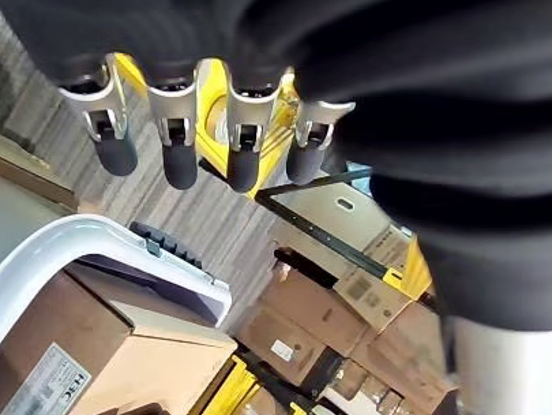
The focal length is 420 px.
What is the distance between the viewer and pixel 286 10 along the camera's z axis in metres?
0.066

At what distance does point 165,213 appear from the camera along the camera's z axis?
121.4 cm

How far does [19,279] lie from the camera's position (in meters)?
0.294

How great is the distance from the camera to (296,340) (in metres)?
2.104

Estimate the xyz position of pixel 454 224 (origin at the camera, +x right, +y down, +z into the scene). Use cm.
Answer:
(2.6, 0.3, 6.6)

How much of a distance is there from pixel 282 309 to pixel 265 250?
1.106 feet

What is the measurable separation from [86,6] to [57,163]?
85.7 centimetres

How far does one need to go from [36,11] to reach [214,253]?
152.0 centimetres

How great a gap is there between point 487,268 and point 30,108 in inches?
33.04

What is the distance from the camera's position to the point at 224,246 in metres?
1.606

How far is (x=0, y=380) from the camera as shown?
13.04 inches

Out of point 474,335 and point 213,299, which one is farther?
point 213,299

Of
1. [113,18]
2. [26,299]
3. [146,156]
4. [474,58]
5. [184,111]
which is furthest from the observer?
[146,156]

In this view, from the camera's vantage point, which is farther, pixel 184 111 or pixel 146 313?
pixel 146 313

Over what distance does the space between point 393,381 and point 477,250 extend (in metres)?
2.110

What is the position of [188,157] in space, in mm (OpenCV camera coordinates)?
(-35, -20, 174)

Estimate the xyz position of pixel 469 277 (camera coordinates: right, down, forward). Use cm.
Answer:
(3.0, 1.1, 7.0)

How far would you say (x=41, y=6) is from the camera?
7.9 centimetres

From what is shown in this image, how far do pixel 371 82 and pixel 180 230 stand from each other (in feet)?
4.233

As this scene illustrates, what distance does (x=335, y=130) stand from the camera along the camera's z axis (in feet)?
0.277

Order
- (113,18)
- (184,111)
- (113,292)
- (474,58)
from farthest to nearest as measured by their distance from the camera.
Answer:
(113,292) > (184,111) > (113,18) > (474,58)

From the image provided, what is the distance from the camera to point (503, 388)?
8.8cm

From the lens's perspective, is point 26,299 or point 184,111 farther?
point 26,299
